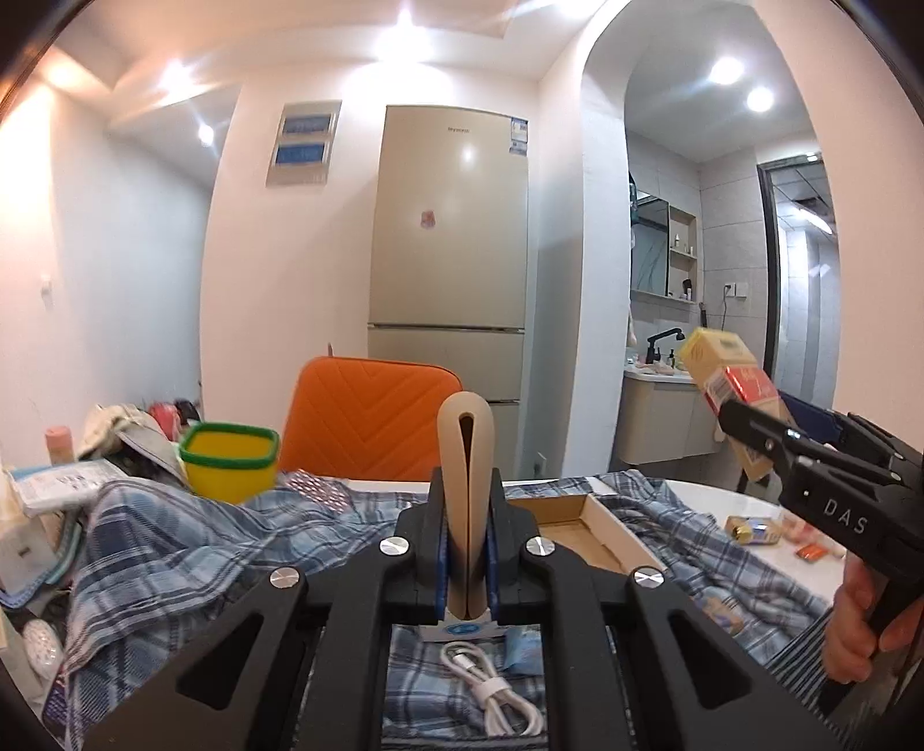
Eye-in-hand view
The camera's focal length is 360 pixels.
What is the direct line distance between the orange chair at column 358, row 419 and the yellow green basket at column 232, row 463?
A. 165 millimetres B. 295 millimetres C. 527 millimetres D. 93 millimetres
B
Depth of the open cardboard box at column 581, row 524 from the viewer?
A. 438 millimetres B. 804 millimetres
A
